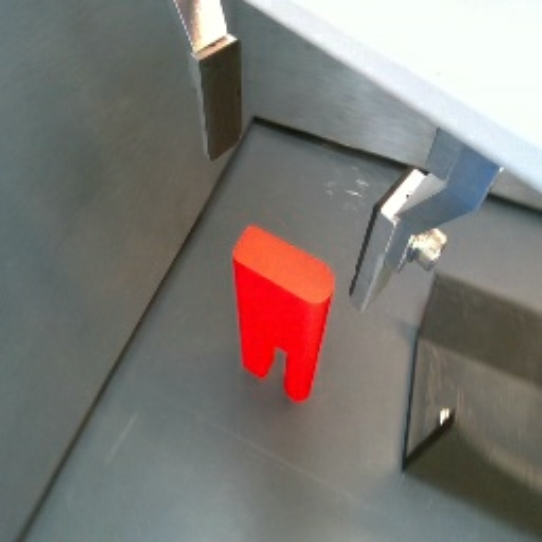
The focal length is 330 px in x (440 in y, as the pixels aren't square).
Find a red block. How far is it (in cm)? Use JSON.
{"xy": [284, 295], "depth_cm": 16.7}
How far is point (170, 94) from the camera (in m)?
0.303
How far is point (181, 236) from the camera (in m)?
0.296
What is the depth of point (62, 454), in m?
0.215
